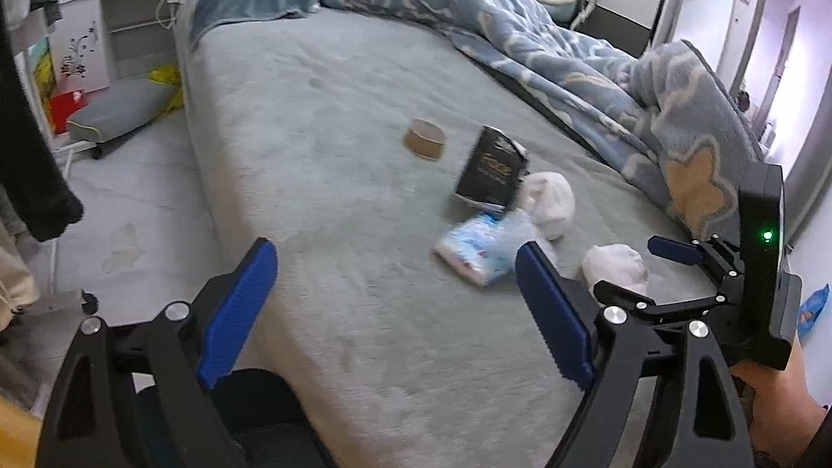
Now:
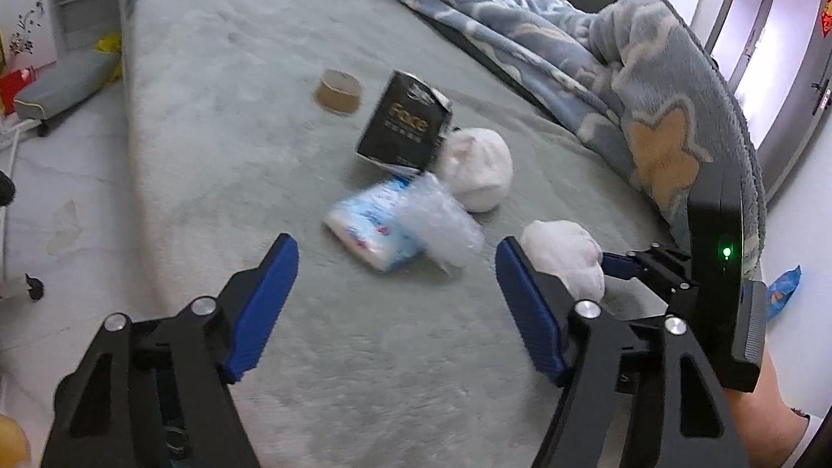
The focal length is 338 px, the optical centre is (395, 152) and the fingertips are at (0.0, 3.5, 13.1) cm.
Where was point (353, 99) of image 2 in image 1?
[439, 146]
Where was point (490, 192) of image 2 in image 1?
[558, 223]
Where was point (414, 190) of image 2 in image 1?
[508, 222]
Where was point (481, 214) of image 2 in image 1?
[552, 241]
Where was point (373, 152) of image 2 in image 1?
[469, 193]
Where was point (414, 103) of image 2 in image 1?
[500, 153]
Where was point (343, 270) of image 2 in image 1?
[452, 286]
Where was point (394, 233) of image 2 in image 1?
[491, 256]
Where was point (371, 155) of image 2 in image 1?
[467, 195]
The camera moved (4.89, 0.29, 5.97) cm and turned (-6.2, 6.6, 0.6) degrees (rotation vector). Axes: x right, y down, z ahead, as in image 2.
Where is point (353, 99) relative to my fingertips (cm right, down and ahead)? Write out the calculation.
Same point in image 1: (439, 146)
Lens distortion: small
Without the rotation = (439, 146) rotated by (6.2, -6.6, -0.6) degrees = (400, 109)
Disparity in x = 400 - 353 = 47 px
Pixels from centre = 400 - 395 = 5 px
Depth = (focal length * move right - pixels from centre * move ahead) / disparity = (338 * 4.89 - 5 * 5.97) / 47 = (1652.82 - 29.85) / 47 = 1622.97 / 47 = 34.5 cm
Right of the camera = (x - centre x) * depth / focal length = (353 - 395) * 34.5 / 338 = -4.3 cm
Down from the camera = (y - centre y) * depth / focal length = (99 - 152) * 34.5 / 338 = -5.4 cm
From the fingertips = (right, down, depth) - fingertips = (-4.3, -5.4, 34.5) - (0.0, 3.5, 13.1) = (-4.3, -8.9, 21.4) cm
Between the fingers? no
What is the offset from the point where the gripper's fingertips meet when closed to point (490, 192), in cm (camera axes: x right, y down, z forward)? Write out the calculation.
Same point in image 1: (558, 223)
Lens distortion: too large to triangulate
Estimated depth: about 25.4 cm
Right of the camera: about 7.4 cm
Down from the camera: about 3.1 cm
From the fingertips = (right, down, depth) - fingertips = (7.4, 3.1, 25.4) - (0.0, 3.5, 13.1) = (7.4, -0.4, 12.3) cm
Between the fingers? no
